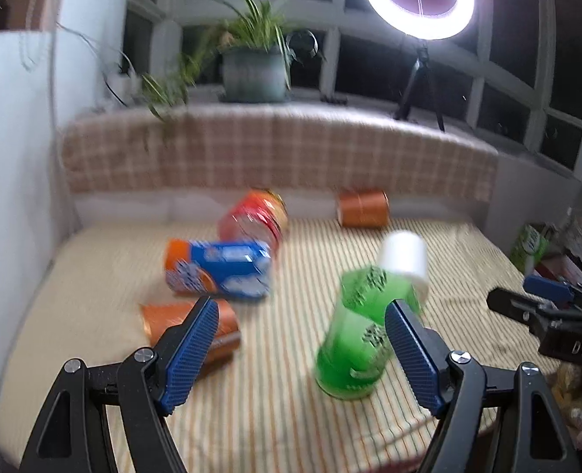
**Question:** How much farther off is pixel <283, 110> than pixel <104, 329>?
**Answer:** Approximately 15.9 centimeters

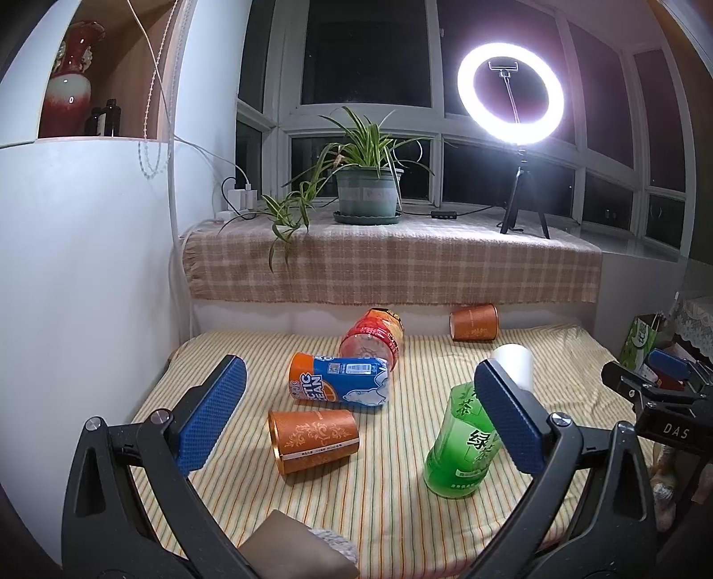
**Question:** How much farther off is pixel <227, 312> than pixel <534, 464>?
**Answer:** Approximately 46.0 centimeters

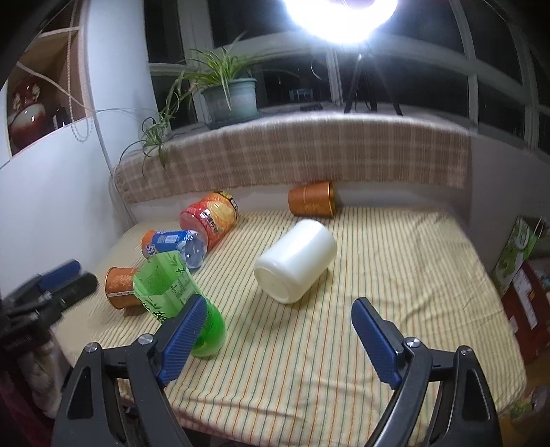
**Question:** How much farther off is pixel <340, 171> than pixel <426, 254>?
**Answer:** Approximately 11.0 centimeters

